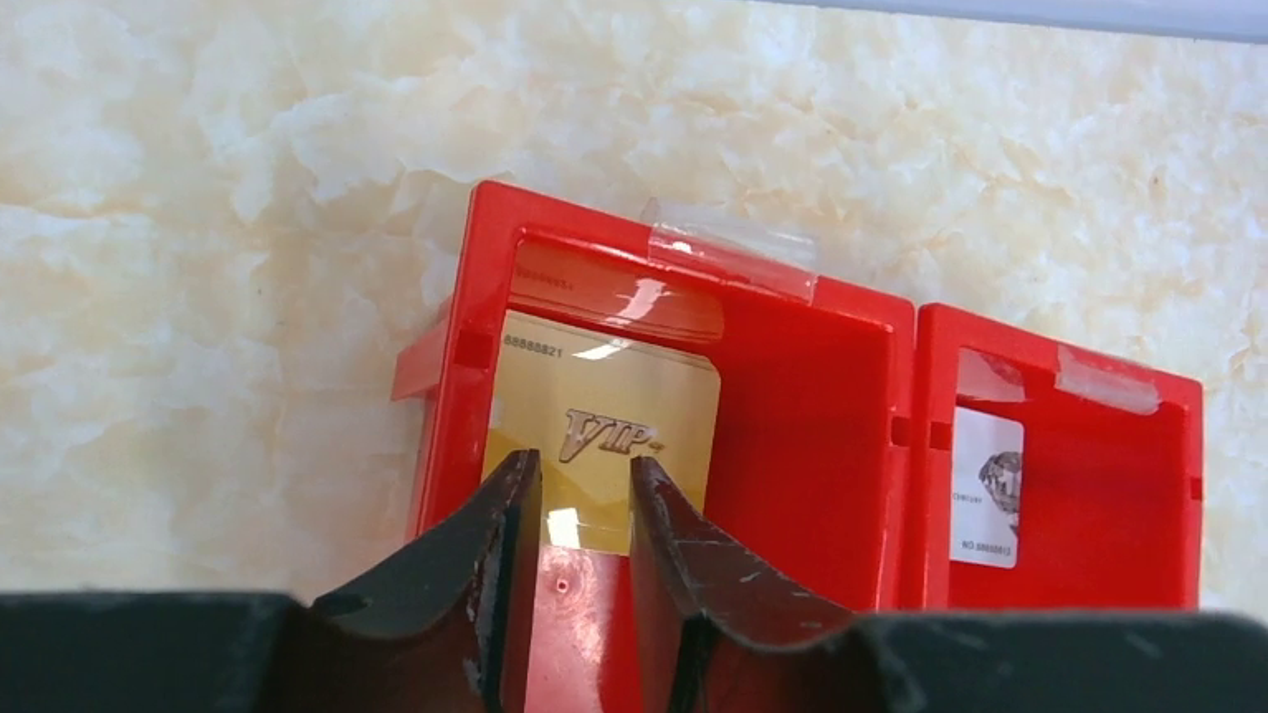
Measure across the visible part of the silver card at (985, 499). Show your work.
Physical size ~ 5.4 cm
Endpoints: (982, 565), (989, 416)
Apparent size = sqrt((989 - 982)**2 + (565 - 416)**2) = 149 px
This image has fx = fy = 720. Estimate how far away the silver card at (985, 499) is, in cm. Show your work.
Depth = focal length * physical size / apparent size = 720 * 5.4 / 149 = 26.1 cm
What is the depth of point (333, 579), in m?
0.20
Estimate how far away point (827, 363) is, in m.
0.20
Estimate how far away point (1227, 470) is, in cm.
35.8
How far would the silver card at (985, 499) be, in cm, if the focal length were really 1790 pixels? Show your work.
Depth = focal length * physical size / apparent size = 1790 * 5.4 / 149 = 64.9 cm
